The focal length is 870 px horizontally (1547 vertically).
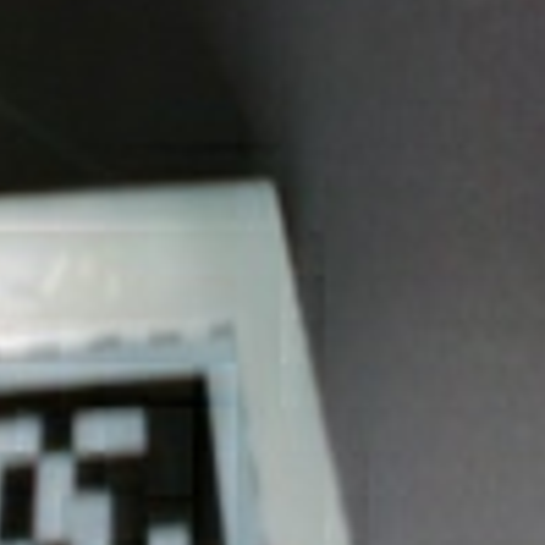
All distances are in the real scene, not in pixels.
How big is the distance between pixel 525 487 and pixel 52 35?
0.059m

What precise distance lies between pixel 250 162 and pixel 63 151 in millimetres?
18

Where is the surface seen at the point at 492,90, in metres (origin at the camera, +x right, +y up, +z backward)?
(0.021, 0.010, -0.086)

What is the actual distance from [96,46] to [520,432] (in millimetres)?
52

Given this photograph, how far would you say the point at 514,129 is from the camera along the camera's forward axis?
87 millimetres

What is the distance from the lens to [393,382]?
3.67 inches

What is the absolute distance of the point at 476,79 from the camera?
0.279 feet

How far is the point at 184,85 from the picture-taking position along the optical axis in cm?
7.9

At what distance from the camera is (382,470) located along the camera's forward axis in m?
0.097

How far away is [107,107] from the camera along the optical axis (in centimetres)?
7.8

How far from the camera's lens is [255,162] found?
8.3 cm

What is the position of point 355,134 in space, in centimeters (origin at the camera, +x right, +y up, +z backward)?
(0.8, 0.7, -8.4)

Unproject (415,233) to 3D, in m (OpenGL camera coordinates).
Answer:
(0.014, 0.002, -0.089)

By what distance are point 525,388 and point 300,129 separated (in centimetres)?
3.1

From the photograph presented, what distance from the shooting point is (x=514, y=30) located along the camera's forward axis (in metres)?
0.084

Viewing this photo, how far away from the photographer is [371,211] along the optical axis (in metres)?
0.087
